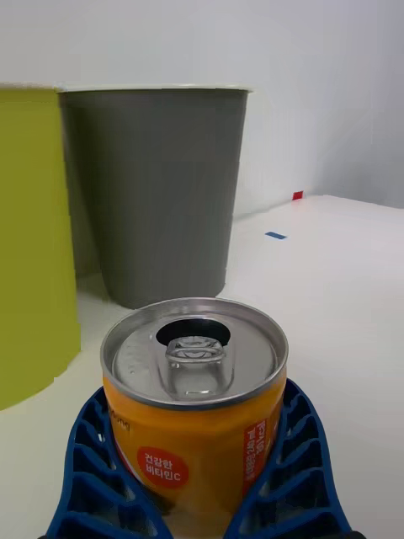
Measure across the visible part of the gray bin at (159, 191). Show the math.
Real span ≈ 16.0 cm
Edges: (84, 199), (234, 196)
Span in the image = √((234 - 84)² + (199 - 196)²) = 150 px
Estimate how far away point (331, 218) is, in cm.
67.6
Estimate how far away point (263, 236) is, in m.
0.593
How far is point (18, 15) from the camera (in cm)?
33.3
